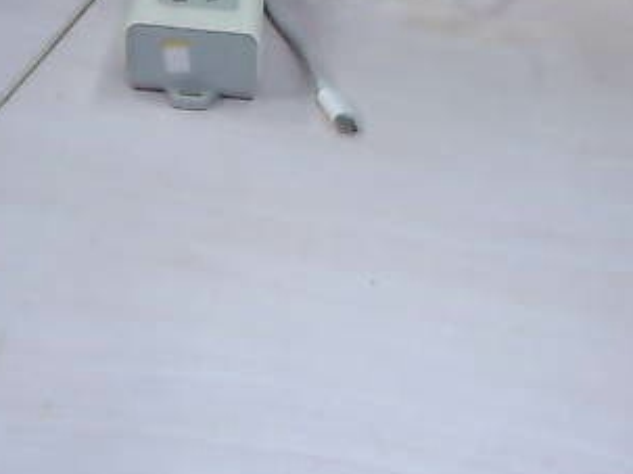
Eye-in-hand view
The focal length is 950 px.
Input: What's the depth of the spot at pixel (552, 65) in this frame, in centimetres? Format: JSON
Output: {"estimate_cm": 47.3}
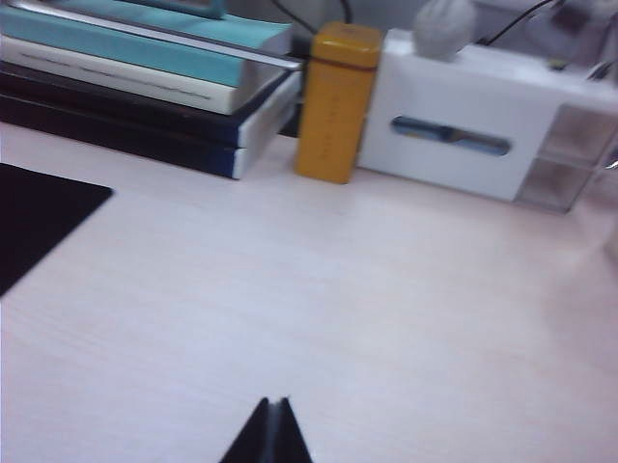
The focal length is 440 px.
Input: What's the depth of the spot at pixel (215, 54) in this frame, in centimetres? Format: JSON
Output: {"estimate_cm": 41.5}
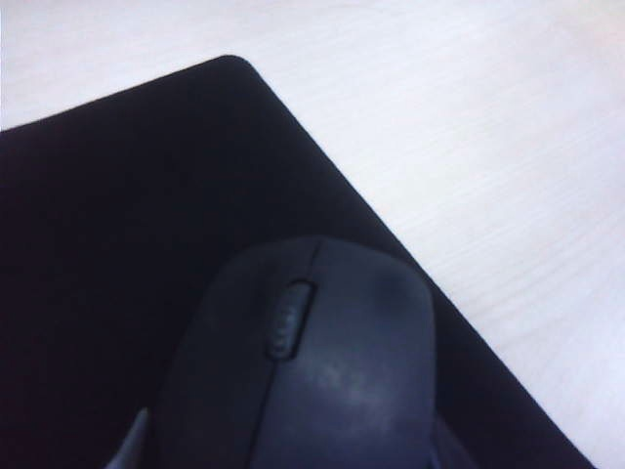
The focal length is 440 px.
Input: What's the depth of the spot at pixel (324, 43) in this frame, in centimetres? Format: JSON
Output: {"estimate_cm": 18.0}
